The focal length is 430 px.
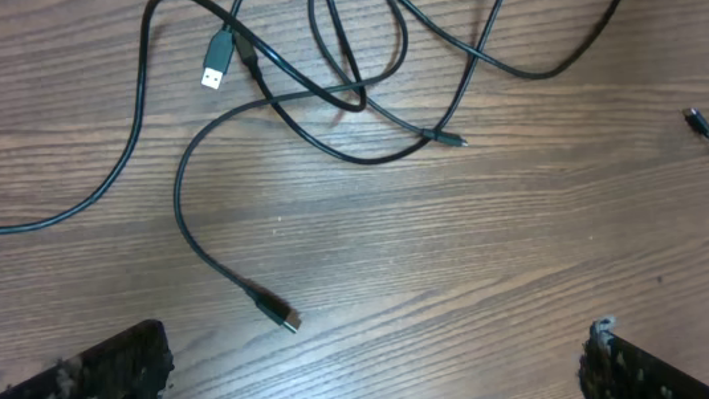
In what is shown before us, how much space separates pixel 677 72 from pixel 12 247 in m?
0.57

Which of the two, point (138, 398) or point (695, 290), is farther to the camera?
point (695, 290)

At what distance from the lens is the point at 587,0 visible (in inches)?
14.32

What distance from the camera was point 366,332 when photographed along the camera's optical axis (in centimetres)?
36.2

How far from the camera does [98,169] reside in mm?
313

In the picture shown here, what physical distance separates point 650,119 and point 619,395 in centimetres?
40.3

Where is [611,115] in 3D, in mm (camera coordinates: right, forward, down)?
(238, 381, -77)

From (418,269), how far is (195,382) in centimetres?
19.7

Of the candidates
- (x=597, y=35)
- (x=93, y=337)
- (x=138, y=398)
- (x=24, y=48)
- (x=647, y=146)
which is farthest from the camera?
(x=647, y=146)

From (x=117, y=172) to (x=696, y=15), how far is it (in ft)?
1.71

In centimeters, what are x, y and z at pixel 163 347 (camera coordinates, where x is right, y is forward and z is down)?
(-4.2, 9.9, 3.3)

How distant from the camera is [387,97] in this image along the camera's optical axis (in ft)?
1.12

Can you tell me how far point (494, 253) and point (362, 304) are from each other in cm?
12.5

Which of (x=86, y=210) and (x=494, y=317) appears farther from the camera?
(x=494, y=317)

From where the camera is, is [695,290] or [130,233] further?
[695,290]

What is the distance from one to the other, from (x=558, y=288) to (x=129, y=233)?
36.6 centimetres

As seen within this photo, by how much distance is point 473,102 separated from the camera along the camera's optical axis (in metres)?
0.36

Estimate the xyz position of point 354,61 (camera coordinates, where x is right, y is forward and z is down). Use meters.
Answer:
(0.001, 0.333, -0.107)

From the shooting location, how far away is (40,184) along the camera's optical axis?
1.009 feet

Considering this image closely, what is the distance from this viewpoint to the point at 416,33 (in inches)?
13.41

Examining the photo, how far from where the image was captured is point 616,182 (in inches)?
15.37

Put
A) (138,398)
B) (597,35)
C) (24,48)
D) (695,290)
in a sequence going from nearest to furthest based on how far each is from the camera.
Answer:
(138,398) → (24,48) → (597,35) → (695,290)

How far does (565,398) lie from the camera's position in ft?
1.34
